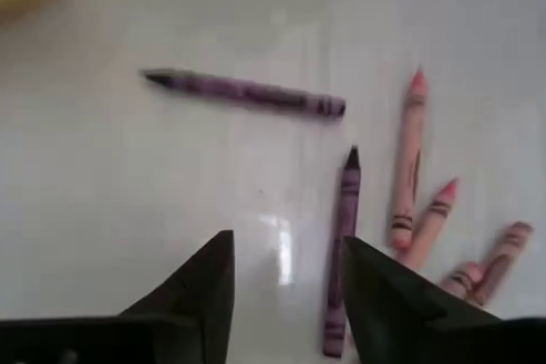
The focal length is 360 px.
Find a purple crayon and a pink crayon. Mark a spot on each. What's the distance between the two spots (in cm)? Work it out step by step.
Purple crayon: at (236, 90), depth ≈ 16.3 cm
Pink crayon: at (415, 99), depth ≈ 17.9 cm
Offset in the image plane ≈ 8.9 cm
Depth offset = 17.9 − 16.3 = 1.6 cm
Total distance = √(offset in the image plane² + depth offset²) = √(8.9² + 1.6²) = 9.0 cm
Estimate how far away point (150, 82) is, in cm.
16.1
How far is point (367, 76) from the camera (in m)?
0.185
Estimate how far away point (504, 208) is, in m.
0.178
